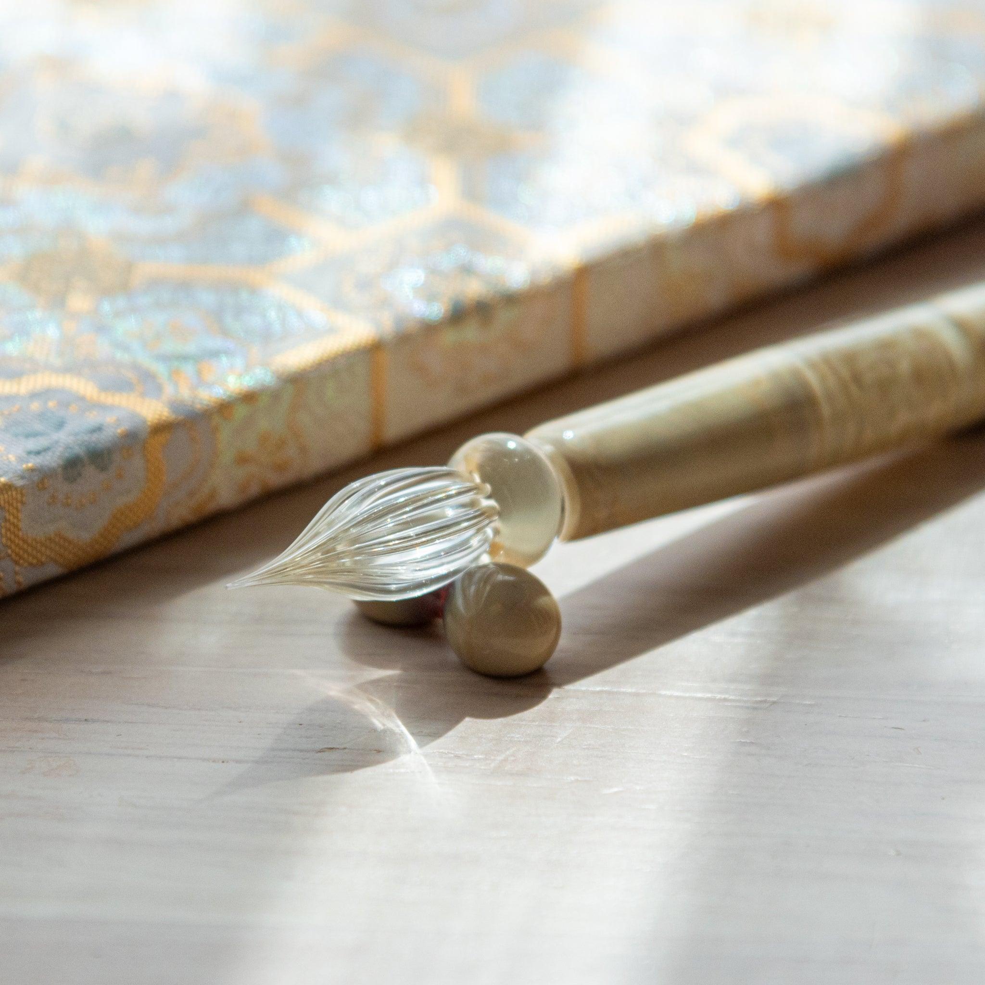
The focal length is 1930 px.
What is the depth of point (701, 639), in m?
0.169
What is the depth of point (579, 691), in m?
0.161
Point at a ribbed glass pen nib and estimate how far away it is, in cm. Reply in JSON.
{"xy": [389, 537], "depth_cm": 16.0}
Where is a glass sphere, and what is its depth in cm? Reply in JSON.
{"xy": [515, 495], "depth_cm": 16.4}
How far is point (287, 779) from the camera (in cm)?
15.0
